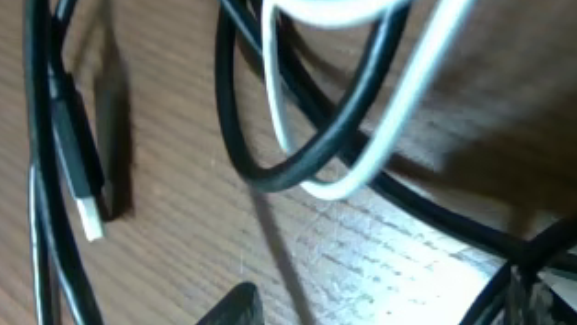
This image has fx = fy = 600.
nearer item, the spot at pixel <168, 316> vs the spot at pixel <552, 224>: the spot at pixel <552, 224>
Euclidean distance the spot at pixel <168, 316> to the spot at pixel <486, 123>: 10.6cm
depth reading for the spot at pixel <418, 300>: 12.9cm
the spot at pixel <331, 122> depth from viewpoint: 12.0cm
depth at the spot at pixel <486, 123>: 11.5cm
distance between the spot at pixel <331, 122> and the spot at pixel <497, 248>: 4.2cm
